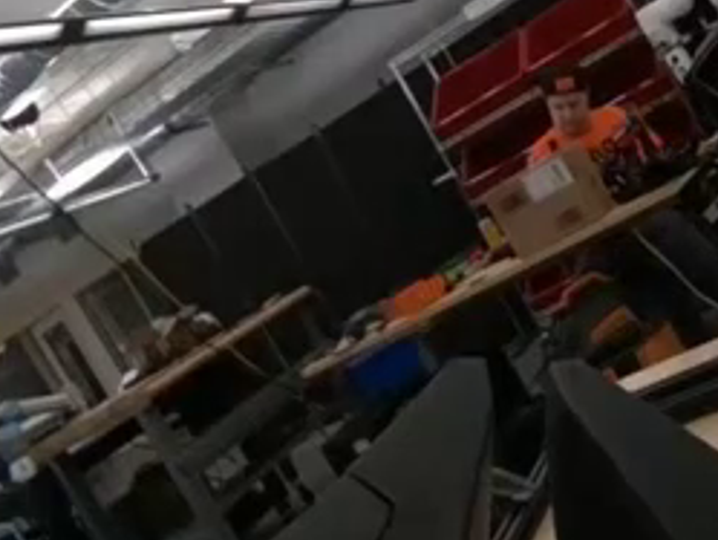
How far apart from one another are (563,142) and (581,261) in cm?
44.3

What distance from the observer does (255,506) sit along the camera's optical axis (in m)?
4.419

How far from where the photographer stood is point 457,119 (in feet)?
14.547

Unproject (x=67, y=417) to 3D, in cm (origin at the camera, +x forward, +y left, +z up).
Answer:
(466.9, 139.5, -70.8)

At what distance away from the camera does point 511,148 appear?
431.4 cm

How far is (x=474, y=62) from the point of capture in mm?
4399

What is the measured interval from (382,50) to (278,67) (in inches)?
25.57

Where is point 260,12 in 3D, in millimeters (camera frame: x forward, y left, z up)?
(5093, 523, 1392)

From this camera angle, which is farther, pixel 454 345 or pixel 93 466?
pixel 93 466

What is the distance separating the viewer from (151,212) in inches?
221.06

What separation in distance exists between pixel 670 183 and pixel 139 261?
3.342 m

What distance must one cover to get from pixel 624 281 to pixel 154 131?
3429 mm

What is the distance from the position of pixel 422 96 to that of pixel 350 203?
663 mm

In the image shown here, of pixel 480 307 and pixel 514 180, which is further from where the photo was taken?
pixel 480 307

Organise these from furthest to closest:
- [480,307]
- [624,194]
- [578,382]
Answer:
[480,307] → [624,194] → [578,382]

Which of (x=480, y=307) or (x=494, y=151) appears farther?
(x=494, y=151)

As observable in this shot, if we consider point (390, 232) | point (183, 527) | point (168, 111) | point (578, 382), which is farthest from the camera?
point (168, 111)

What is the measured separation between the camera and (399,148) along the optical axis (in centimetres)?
480.5

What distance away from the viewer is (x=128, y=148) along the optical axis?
5721 millimetres

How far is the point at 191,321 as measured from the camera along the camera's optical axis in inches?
191.57

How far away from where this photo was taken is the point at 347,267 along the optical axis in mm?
4856

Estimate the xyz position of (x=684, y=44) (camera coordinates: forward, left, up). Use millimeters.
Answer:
(2656, -959, 663)

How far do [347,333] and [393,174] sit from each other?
1.320 metres
